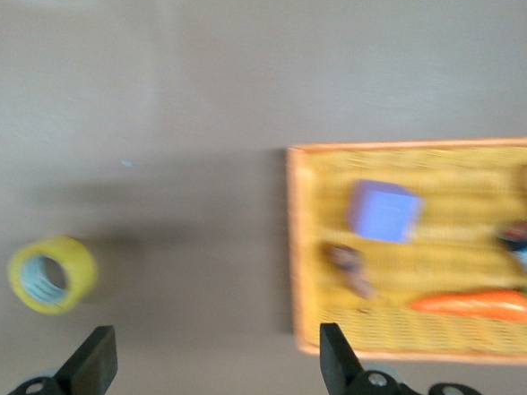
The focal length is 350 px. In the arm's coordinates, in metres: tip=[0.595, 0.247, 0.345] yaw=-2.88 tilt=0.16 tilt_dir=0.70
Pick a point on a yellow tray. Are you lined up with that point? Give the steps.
Yellow tray: at (470, 185)
Going straight down, the gripper lands at: (267, 200)
Gap right in the picture ≈ 0.270 m
Gap up in the picture ≈ 0.024 m
Picture right, in the arm's axes = (cos(yaw), sin(yaw)) = (cos(-2.88), sin(-2.88)) = (-0.966, -0.259)
Picture up, in the arm's axes = (-sin(yaw), cos(yaw)) = (0.259, -0.966)
Move = gap right × picture right + gap up × picture up = 0.270 × (-0.966, -0.259) + 0.024 × (0.259, -0.966) = (-0.255, -0.093) m
New position = tip + move = (0.595, 0.247) + (-0.255, -0.093) = (0.340, 0.154) m
Length of the move = √((-0.255)² + (-0.093)²) = 0.271 m
Lined up (within 0.02 m)? 0.271 ≥ 0.02, so no
